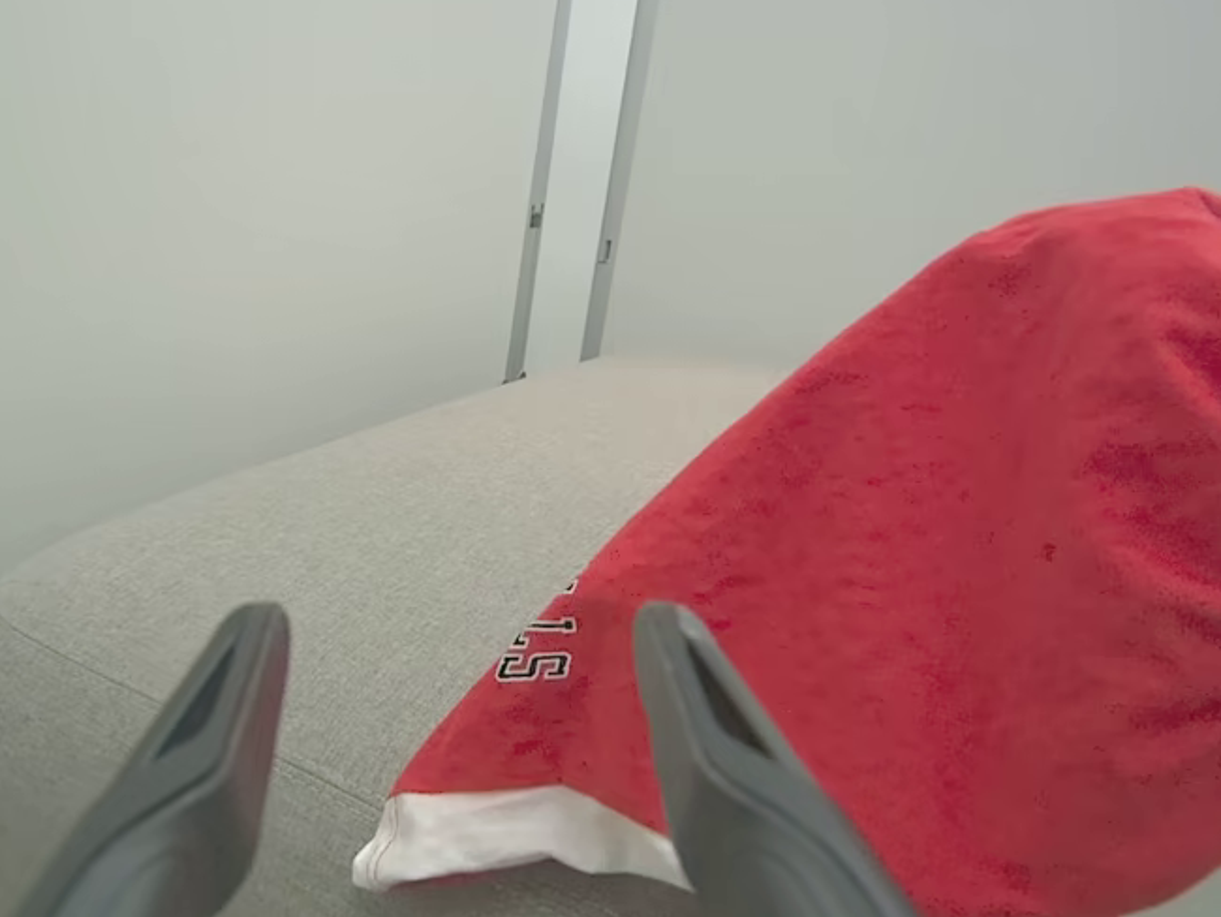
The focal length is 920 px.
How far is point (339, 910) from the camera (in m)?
0.339
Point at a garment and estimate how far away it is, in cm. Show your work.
Location: (1030, 559)
Endpoints: (697, 459), (1191, 882)
Size in pixels = sqrt((1191 - 697)^2 + (882 - 459)^2) = 650 px
Physical size: about 14.3 cm
Depth = focal length * physical size / size in pixels = 920 * 14.3 / 650 = 20.2 cm
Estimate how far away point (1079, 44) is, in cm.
105.6
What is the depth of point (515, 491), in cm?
57.0
